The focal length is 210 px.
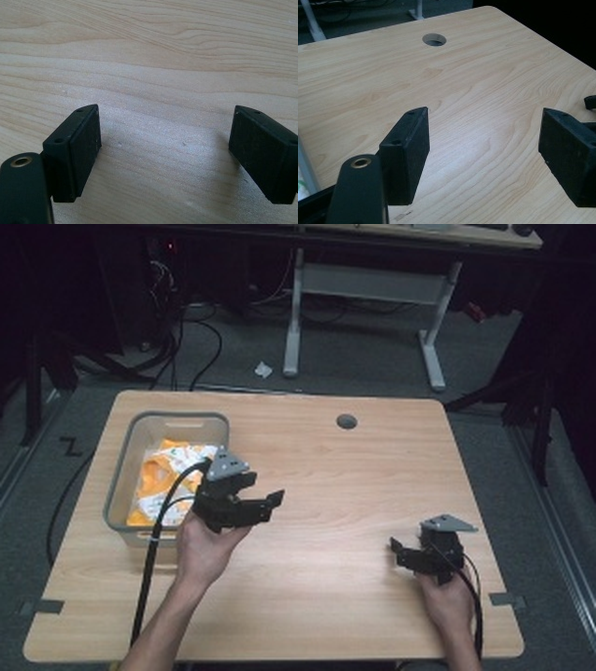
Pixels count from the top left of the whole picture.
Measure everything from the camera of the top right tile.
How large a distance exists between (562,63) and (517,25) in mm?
162

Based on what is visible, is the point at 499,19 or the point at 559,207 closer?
the point at 559,207

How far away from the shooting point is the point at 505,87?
367mm

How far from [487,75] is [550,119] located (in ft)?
1.009

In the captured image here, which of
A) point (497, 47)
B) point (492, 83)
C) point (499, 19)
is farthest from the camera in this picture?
point (499, 19)

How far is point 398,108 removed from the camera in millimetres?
316

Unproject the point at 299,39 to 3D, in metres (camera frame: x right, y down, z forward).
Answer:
(-0.910, -0.449, 1.385)

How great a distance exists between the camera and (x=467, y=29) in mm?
483

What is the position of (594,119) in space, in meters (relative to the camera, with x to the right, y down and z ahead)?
(0.249, 0.013, 0.337)

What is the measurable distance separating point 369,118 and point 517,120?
8.46 inches

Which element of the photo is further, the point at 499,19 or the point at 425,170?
the point at 499,19

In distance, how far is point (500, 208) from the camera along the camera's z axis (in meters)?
0.235

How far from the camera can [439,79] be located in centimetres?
36.4

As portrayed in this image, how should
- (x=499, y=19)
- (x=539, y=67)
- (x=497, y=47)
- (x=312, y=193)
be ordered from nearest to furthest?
(x=312, y=193)
(x=539, y=67)
(x=497, y=47)
(x=499, y=19)

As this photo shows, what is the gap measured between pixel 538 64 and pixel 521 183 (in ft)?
0.891

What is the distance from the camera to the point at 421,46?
1.383 feet

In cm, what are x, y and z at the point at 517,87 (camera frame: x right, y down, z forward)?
(12.6, -4.4, 37.0)

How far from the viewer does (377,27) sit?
5.189 ft

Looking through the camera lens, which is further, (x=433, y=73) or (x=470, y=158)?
(x=433, y=73)

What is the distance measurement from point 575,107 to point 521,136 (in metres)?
0.134

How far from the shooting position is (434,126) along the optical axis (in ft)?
0.987

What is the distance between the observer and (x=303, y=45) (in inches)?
15.22

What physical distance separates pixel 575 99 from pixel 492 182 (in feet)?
0.770
